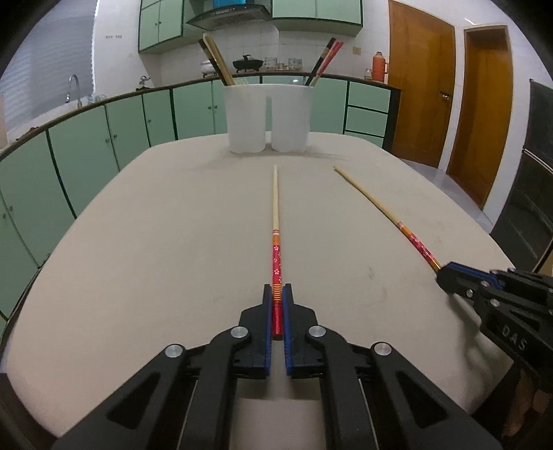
**Which of the point at (289, 235) or the white two-compartment holder at (290, 119) is the shorter distance from the camera?**
point at (289, 235)

**Need the farther of the beige table at (156, 242) and the point at (149, 297) from the camera.**
beige table at (156, 242)

**Work out how far the point at (401, 106) is from the camera's viewpoint. In cm, please. Digits only.**
170.4

